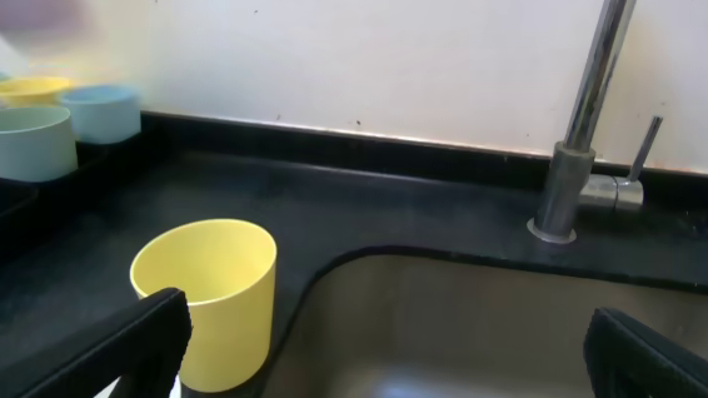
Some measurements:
If the arm swaps the places of the yellow cup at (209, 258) and the faucet, which way does the faucet travel in the image, right or left? left
With the origin at the yellow cup and x increasing to the right in the image, is the faucet's x coordinate positive or negative? positive
